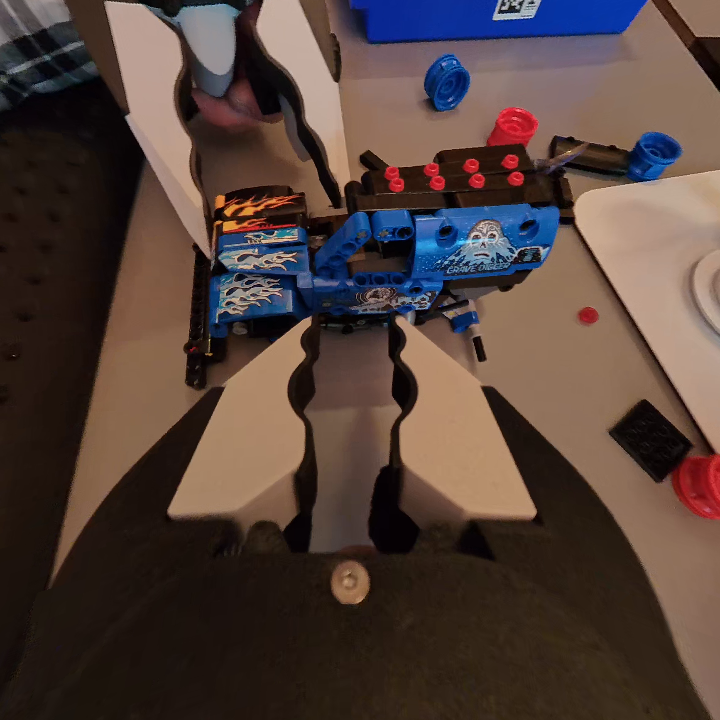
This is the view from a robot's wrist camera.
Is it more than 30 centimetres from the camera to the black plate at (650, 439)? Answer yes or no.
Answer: No.
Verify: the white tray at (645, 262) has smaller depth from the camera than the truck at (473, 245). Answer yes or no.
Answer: No.
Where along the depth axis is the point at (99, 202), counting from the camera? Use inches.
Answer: 8.0 inches.
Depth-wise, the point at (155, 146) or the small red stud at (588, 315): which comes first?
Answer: The point at (155, 146).
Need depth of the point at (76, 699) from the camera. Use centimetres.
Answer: 3.9 centimetres.
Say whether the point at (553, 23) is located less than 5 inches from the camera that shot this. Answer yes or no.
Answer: No.
